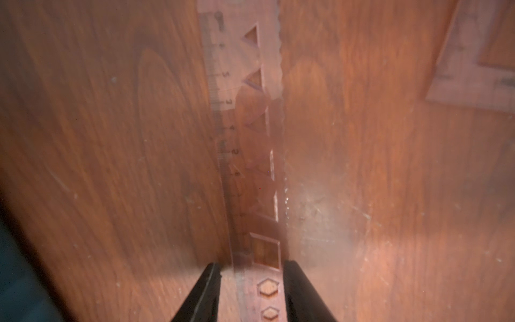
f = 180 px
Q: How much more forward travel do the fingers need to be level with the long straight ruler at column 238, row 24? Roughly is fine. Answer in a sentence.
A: The remaining forward travel before the fingers are even with the long straight ruler at column 238, row 24 is 3 cm.
